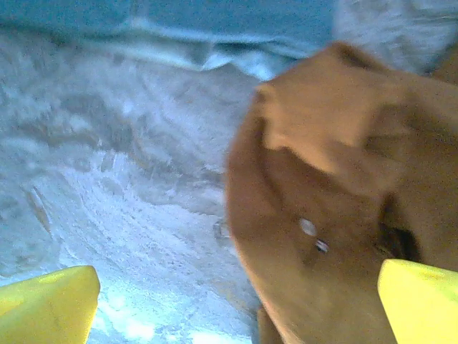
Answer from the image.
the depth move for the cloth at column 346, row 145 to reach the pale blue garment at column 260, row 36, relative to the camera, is farther
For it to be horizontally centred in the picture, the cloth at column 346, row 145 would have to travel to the left.
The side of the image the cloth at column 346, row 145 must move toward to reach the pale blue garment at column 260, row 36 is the left.
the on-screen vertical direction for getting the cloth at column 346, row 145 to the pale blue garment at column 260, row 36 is up
